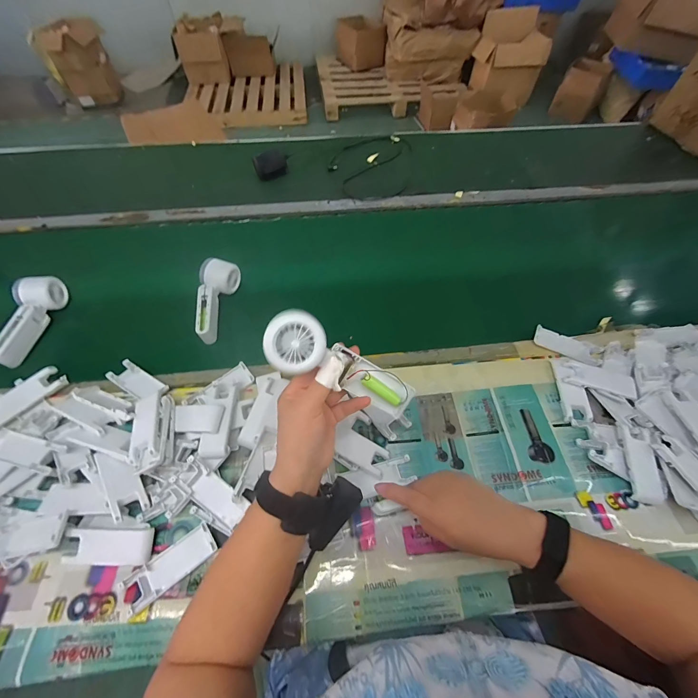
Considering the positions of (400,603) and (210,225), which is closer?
(400,603)

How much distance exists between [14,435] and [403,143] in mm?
1037

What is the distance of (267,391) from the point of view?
483 millimetres

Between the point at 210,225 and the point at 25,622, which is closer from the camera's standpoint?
the point at 25,622

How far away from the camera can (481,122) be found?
202.9 centimetres

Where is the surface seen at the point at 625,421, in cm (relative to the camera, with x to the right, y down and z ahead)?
(39.6, 10.4, 46.8)

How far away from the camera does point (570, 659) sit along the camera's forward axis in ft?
0.769

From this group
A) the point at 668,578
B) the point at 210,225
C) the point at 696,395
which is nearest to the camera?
the point at 668,578

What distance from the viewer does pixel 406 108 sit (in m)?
2.366

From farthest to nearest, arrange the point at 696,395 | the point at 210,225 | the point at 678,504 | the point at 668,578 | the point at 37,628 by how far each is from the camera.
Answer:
the point at 210,225 → the point at 696,395 → the point at 678,504 → the point at 37,628 → the point at 668,578

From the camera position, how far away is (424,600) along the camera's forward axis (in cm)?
37.1

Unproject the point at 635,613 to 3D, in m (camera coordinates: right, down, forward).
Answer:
(0.253, 0.234, 0.289)

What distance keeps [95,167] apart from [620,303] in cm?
185.4

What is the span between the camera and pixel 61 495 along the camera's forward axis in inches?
16.29

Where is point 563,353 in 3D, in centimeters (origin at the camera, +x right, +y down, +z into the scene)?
(35.9, 0.8, 54.7)

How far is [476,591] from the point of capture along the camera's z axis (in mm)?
374

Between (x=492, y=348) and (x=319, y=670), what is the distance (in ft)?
1.679

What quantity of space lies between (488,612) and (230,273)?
0.627 meters

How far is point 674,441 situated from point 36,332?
1011mm

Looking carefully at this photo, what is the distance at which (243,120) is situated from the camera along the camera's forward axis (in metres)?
2.276

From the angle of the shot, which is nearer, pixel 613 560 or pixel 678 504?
pixel 613 560

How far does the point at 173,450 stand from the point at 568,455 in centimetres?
54.2

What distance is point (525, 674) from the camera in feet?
0.753
